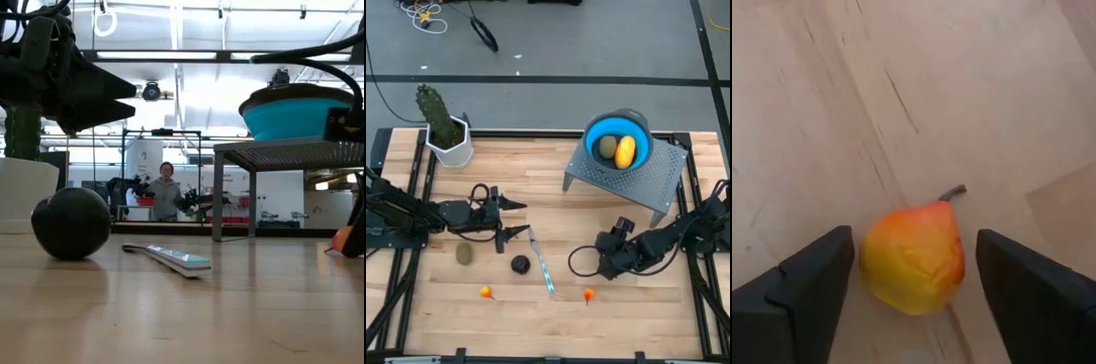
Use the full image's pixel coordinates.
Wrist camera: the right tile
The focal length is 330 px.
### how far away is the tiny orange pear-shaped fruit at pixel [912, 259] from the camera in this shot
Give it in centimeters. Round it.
That's 9 cm.

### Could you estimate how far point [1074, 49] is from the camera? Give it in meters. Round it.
The camera is 0.15 m from point [1074, 49].

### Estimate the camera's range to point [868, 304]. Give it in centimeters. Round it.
That's 10 cm.

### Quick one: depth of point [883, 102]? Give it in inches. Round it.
I'd estimate 5 in.

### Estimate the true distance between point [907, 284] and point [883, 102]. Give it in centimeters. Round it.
That's roughly 7 cm.

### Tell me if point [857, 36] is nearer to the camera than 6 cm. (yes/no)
No.

